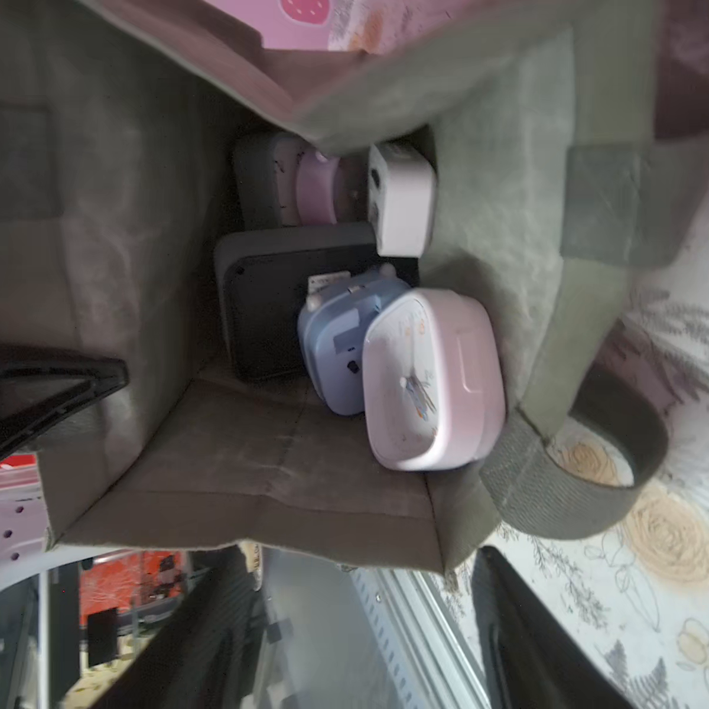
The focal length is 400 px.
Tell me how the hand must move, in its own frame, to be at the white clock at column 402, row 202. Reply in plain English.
Approximately 0.9 in right, 2.2 in up and 7.0 in forward.
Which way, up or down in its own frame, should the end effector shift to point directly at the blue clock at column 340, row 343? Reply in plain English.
In the gripper frame, pointing straight at the blue clock at column 340, row 343 requires the gripper to move down.
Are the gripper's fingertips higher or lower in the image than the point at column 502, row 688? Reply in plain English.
The gripper's fingertips are higher in the image.
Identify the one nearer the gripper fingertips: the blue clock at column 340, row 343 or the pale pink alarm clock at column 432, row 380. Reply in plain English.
It's the pale pink alarm clock that's closer.
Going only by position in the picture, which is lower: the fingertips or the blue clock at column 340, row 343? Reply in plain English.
In the picture, the fingertips appear lower than the blue clock at column 340, row 343.
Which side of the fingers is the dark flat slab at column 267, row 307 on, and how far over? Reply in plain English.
Maybe 2.6 in left.
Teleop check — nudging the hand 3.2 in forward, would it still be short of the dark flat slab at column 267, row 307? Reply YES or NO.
YES
